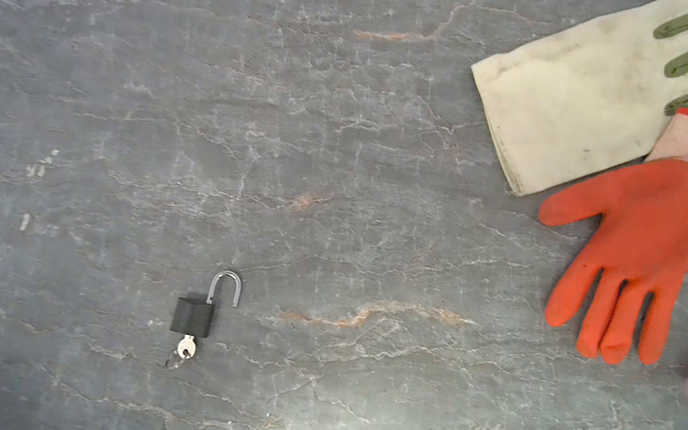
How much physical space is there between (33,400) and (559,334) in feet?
1.54

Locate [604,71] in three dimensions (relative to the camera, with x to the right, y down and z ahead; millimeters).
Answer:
(239, -122, 346)

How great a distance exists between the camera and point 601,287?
0.30 m

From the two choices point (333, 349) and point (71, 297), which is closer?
point (333, 349)

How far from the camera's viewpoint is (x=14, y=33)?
0.45 metres

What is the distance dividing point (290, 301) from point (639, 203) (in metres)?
0.31

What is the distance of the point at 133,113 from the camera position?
1.336ft

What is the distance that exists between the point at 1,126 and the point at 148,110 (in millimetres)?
153

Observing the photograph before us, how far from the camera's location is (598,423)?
292 millimetres

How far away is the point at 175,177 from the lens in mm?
386

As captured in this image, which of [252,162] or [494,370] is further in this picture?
[252,162]

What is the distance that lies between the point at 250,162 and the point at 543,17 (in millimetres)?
317

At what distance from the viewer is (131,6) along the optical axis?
17.19 inches

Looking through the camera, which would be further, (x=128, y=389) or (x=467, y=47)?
(x=467, y=47)

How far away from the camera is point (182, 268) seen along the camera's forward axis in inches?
14.35

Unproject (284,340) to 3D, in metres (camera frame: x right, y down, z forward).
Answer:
(-0.052, 0.106, 0.338)

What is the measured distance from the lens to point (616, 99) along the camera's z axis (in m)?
0.34
